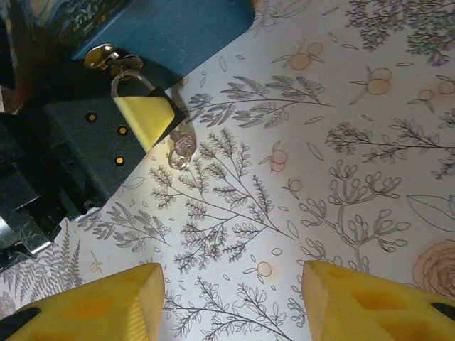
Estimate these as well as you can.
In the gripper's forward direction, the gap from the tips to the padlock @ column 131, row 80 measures 123 mm.
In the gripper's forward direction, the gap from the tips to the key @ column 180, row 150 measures 127 mm.
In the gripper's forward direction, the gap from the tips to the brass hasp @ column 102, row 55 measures 100 mm.
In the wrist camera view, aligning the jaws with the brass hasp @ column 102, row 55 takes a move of 72 mm to the left and 65 mm up.
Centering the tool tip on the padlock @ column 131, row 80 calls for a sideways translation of 66 mm to the left.
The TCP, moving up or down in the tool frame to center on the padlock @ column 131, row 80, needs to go 48 mm up.
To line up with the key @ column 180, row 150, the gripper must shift left.
